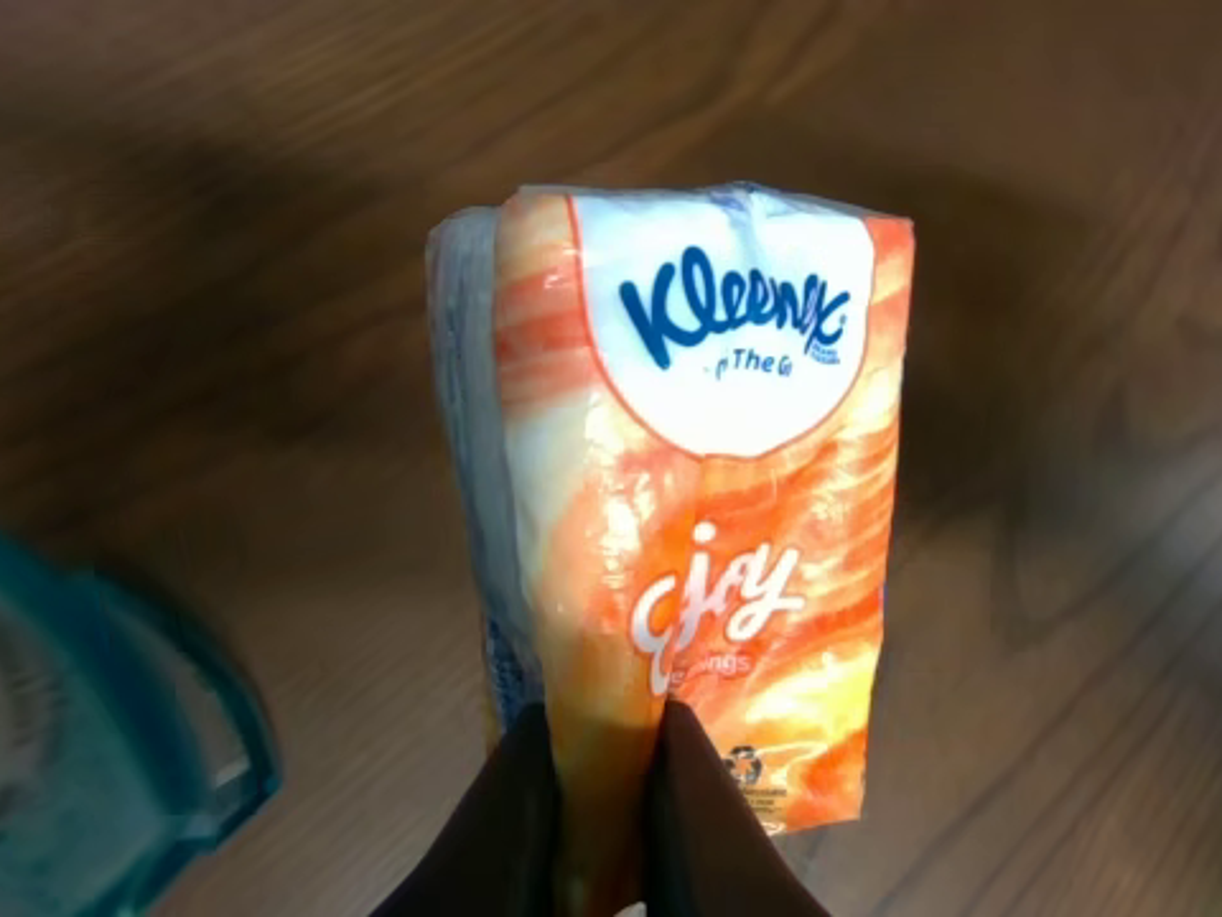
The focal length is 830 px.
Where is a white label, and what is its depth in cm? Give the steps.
Position in the image: (726, 268)
Endpoints: (722, 190), (739, 457)
Size in the image = √((739 - 722)² + (457 - 190)²) = 268 px
Physical size ≈ 2.9 cm
Depth = focal length × physical size / size in the image = 830 × 2.9 / 268 = 9.0 cm
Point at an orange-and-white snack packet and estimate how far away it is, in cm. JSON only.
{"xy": [670, 322], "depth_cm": 8.3}
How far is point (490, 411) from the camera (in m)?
0.085
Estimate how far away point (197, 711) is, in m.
0.229
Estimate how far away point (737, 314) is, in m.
0.086
